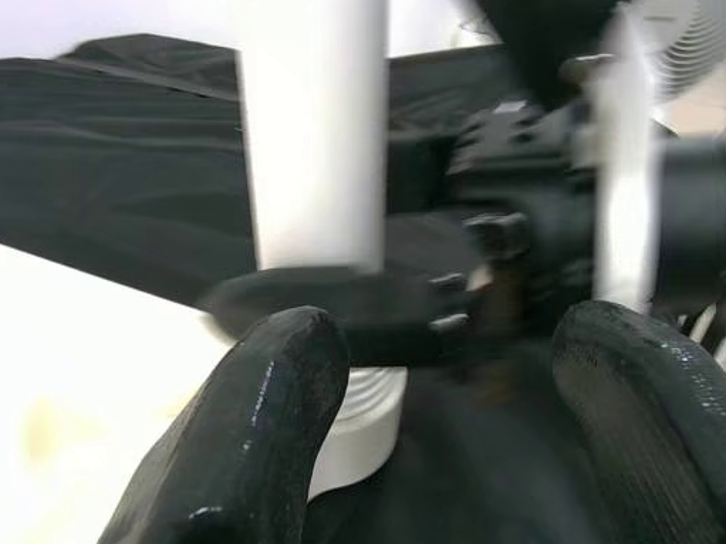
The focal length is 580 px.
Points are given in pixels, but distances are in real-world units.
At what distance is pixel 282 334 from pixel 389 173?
0.102 metres

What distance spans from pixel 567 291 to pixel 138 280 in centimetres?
22.8

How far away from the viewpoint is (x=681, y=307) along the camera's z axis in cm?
13.6

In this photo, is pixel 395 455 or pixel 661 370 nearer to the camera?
pixel 661 370

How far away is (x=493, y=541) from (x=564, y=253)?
11.5 centimetres

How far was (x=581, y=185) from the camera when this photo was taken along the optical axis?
0.416 ft

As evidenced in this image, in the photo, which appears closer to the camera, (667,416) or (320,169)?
(667,416)

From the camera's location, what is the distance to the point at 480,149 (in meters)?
0.151

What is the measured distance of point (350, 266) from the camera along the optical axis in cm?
15.6

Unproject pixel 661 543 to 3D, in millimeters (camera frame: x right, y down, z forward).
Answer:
(33, 30, 61)

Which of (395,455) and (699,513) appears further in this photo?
(395,455)

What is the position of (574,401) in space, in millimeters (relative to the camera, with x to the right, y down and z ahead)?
(34, 21, 91)

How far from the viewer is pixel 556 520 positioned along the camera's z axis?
0.195 meters

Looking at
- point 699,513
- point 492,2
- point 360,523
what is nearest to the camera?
point 699,513

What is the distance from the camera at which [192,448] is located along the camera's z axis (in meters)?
0.061

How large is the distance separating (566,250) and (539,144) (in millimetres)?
28

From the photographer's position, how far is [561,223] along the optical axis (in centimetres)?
12.7

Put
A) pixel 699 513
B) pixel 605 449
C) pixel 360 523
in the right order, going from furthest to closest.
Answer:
pixel 360 523, pixel 605 449, pixel 699 513

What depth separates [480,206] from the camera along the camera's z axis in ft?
0.476

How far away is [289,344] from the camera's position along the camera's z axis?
7.9 centimetres

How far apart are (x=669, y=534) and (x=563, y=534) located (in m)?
0.149

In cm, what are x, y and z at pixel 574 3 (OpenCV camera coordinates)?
(4.0, -5.0, 10.7)
